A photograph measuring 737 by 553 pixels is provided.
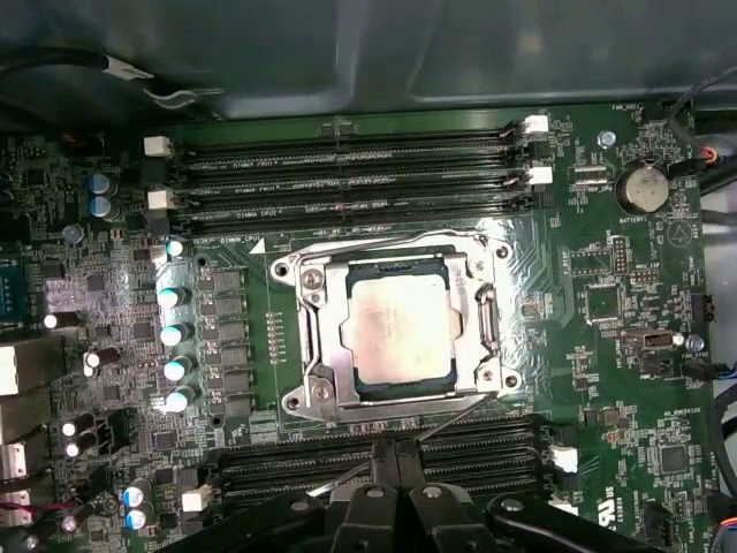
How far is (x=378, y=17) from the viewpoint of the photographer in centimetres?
12.7

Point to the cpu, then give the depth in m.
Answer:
(400, 330), 0.188 m

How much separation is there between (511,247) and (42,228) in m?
0.196

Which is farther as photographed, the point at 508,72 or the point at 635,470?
the point at 635,470

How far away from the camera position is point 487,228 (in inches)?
7.79

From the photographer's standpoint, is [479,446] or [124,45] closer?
[124,45]

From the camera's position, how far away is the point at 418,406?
196 millimetres

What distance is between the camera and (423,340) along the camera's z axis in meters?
0.189

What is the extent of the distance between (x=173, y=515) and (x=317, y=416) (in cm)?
7.2

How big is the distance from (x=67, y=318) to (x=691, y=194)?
27.5 centimetres

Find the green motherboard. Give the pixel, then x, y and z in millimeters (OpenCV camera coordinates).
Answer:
(599, 347), at (105, 29, 204)

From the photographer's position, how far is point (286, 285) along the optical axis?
0.628 ft

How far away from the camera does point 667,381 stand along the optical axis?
20.8 cm

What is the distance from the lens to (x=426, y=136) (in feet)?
0.631

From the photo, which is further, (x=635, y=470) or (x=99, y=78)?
(x=635, y=470)

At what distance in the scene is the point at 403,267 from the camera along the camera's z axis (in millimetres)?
190

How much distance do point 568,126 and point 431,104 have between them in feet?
0.209

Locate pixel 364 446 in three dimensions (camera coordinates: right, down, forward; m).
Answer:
(-0.001, 0.069, 0.191)

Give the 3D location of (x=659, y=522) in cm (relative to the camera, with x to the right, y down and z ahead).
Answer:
(13.0, 10.7, 20.0)
